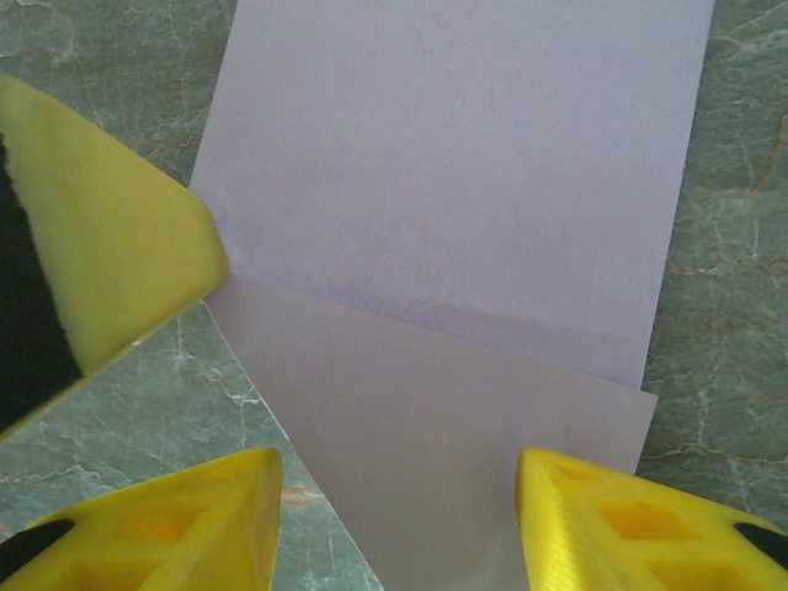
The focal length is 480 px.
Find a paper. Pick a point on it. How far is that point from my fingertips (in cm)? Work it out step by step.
Where the fingertips would meet: pixel (400, 472), depth ≈ 9.3 cm
Paper: pixel (411, 421), depth ≈ 11.6 cm
Forward = object depth - fingertip depth = 11.6 - 9.3 = 2.3 cm
Right of the fingertips ≈ 0.3 cm
Down from the fingertips ≈ -0.4 cm
Total distance = √(forward² + right² + down²) = √(2.3² + 0.3² + (-0.4)²) = 2.4 cm
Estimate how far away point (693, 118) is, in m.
0.10
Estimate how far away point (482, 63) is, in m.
0.12
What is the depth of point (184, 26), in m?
0.15
